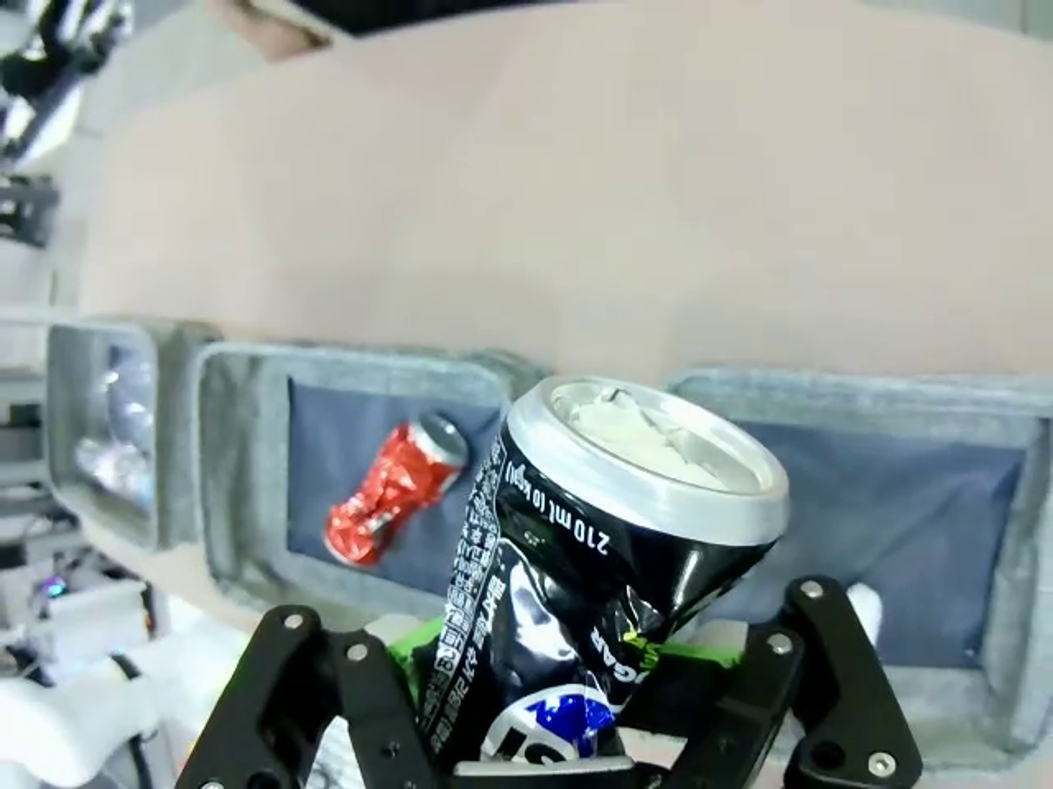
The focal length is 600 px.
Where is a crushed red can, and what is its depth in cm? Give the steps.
Position in the image: (422, 459)
Opposite edges: (370, 470), (419, 510)
Size in the image = √((419 − 370)² + (510 − 470)²) = 63 px
Real size ≈ 4.6 cm
Depth = focal length × real size ÷ size in the image = 600 × 4.6 ÷ 63 = 43.8 cm
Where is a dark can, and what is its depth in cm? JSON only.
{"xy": [612, 521], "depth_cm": 8.6}
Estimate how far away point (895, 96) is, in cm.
31.2
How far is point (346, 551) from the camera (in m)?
0.431
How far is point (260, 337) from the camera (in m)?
0.524
